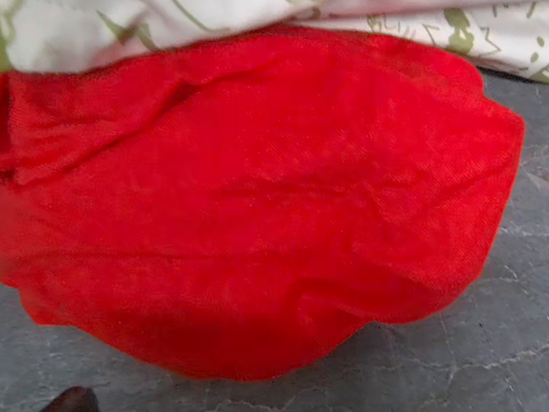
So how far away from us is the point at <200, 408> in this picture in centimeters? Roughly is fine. 17 cm
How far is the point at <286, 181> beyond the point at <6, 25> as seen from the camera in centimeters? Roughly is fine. 2 cm
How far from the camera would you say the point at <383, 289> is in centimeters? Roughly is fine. 14 cm
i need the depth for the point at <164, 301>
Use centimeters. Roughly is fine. 14 cm
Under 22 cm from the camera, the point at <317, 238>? yes
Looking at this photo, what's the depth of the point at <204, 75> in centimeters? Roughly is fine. 12 cm
